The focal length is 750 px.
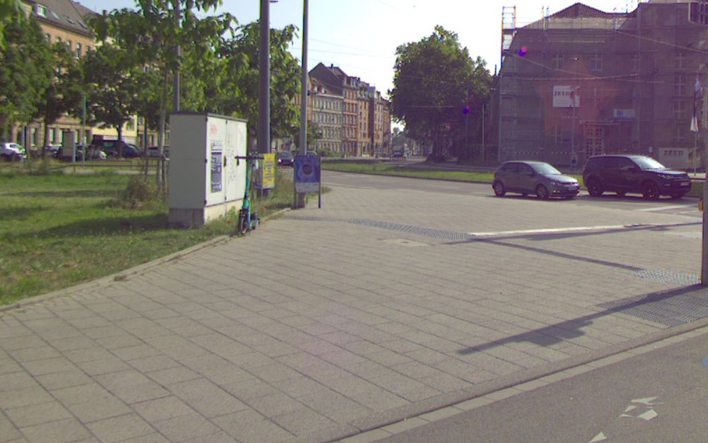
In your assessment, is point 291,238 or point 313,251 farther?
point 291,238

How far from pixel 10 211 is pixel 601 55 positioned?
2452 inches

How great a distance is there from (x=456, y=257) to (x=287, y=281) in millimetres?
3005

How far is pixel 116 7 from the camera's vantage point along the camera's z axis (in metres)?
16.8

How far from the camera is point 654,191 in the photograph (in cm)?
2784

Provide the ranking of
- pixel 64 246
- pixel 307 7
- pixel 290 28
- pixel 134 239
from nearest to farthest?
pixel 64 246 → pixel 134 239 → pixel 307 7 → pixel 290 28

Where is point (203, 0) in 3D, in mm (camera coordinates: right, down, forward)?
(-3311, -4702, 16395)

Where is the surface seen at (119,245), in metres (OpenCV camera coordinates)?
(-2.98, 0.29, 9.78)

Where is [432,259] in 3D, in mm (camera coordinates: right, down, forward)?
(1058, 480, 9971)

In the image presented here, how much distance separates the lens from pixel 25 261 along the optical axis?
8757 millimetres

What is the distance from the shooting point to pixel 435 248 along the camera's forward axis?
1098 cm

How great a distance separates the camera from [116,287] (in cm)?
739

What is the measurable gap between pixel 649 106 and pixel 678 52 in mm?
5311

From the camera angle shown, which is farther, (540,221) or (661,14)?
(661,14)

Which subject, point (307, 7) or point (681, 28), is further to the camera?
point (681, 28)

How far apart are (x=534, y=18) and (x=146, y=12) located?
5659 centimetres

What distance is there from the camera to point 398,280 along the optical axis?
832 cm

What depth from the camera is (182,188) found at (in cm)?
1249

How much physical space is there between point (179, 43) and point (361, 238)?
876 cm

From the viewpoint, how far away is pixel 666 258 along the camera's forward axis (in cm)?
1087

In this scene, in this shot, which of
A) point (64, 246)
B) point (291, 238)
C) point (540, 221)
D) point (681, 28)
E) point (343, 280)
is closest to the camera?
point (343, 280)

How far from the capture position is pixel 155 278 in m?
7.98

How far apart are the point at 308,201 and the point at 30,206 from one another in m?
6.50
